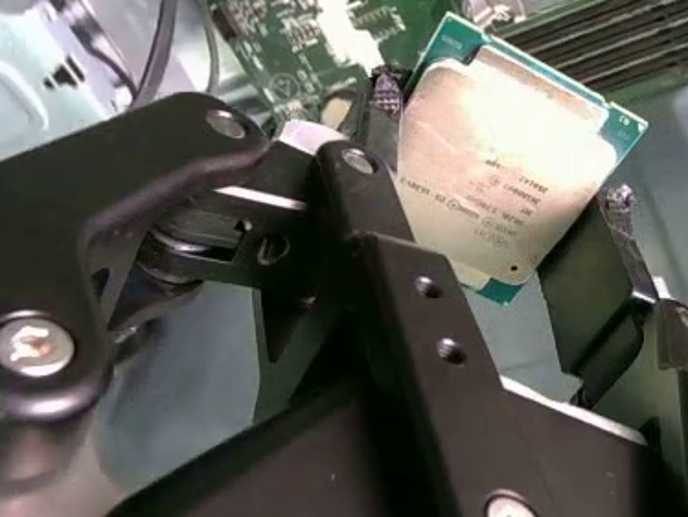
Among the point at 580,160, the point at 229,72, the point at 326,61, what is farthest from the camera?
the point at 229,72

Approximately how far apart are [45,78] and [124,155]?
0.476 ft

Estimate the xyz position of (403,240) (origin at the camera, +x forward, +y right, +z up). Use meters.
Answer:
(0.100, 0.008, 0.003)

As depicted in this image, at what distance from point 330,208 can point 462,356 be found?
32mm

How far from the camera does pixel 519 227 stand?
150mm

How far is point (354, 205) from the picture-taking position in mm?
103

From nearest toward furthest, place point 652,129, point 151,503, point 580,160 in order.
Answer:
point 151,503 < point 580,160 < point 652,129

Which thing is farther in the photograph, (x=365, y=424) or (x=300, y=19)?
(x=300, y=19)

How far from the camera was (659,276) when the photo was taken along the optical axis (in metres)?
0.22

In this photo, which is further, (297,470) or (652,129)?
(652,129)

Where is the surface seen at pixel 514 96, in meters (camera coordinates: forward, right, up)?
(0.136, 0.033, 0.031)

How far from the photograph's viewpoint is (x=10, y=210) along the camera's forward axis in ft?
0.26

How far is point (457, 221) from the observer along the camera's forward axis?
0.15m

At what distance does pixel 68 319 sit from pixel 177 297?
37 millimetres

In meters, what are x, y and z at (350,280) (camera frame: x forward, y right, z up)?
(0.093, 0.001, -0.003)

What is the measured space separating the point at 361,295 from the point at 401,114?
6.0cm

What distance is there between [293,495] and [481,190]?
93 mm

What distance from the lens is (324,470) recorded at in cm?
7.0

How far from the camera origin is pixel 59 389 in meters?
0.07

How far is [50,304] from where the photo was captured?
0.233ft

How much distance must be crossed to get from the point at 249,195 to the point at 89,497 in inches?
1.95

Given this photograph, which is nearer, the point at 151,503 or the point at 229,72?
the point at 151,503

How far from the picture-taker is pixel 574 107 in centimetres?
14.0
